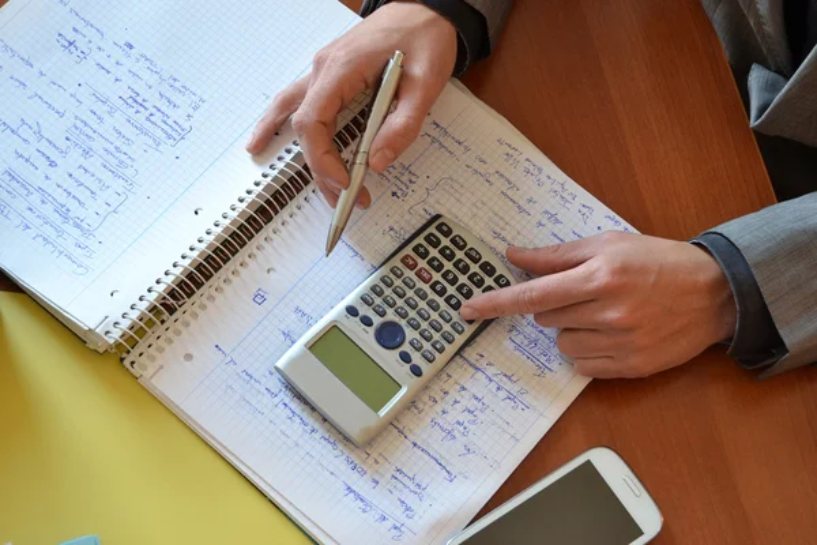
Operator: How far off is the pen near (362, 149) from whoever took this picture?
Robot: 72.3 cm
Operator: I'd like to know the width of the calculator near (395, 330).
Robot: 7.5 cm
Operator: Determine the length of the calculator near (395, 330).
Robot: 15.0 cm
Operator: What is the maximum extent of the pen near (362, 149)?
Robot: 13.7 cm
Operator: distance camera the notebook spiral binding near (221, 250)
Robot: 74.1 cm
